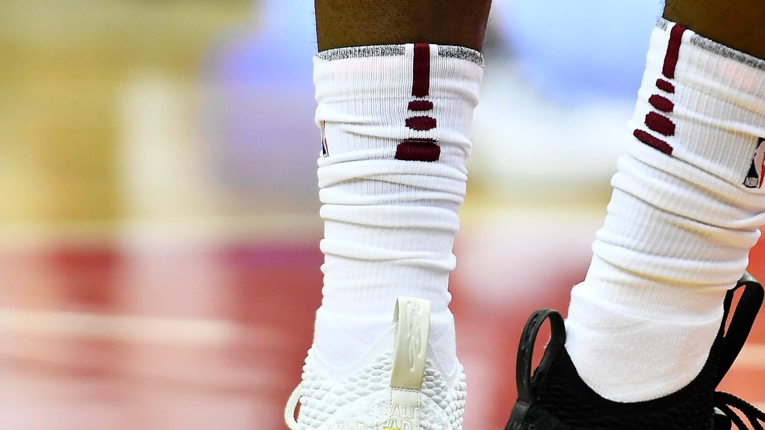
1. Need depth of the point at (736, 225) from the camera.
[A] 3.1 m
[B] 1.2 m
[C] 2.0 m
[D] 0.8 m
[B]
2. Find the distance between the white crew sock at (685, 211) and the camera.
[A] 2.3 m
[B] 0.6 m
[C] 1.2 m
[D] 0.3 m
[C]
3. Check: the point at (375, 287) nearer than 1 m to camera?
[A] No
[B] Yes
[A]
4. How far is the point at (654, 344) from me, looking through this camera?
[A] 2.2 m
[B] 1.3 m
[B]
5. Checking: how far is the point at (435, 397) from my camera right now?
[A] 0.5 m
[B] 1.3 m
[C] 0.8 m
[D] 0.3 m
[B]
